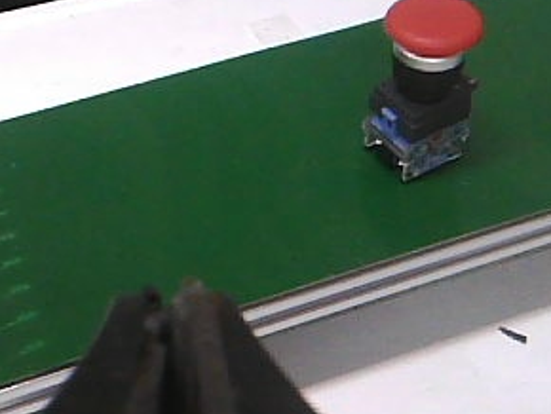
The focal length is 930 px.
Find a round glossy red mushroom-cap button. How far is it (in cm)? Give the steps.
Pixel: (430, 23)
Opposite edges: (386, 25), (483, 25)
Span in pixels = 483 − 386 = 97 px
True span ≈ 3.6 cm
Distance = focal length × true span / span in pixels = 930 × 3.6 / 97 = 34.5 cm
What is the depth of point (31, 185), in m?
0.420
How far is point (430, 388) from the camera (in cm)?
40.9
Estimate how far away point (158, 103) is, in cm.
45.5
